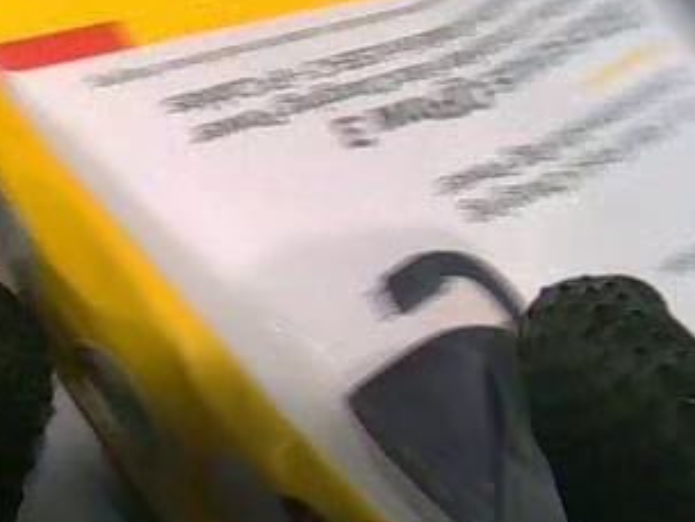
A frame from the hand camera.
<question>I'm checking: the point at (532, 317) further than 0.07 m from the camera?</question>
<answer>Yes.</answer>
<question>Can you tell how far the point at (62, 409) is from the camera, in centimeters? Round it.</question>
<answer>Around 11 cm.</answer>
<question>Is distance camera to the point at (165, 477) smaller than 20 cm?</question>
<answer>Yes.</answer>
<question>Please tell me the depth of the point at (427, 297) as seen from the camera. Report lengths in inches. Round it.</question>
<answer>Close to 4 in.</answer>
